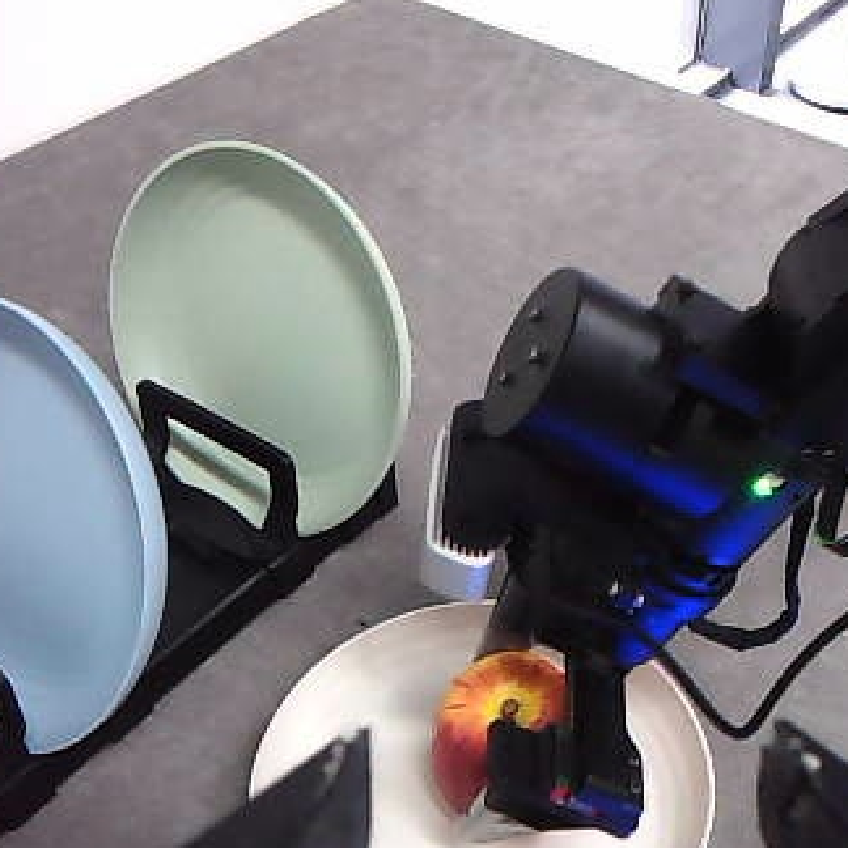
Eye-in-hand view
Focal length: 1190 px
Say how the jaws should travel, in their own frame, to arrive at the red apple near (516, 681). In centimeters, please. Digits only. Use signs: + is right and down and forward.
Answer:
(-2.2, 16.2, 32.5)
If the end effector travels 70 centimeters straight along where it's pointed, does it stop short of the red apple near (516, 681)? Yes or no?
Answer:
No
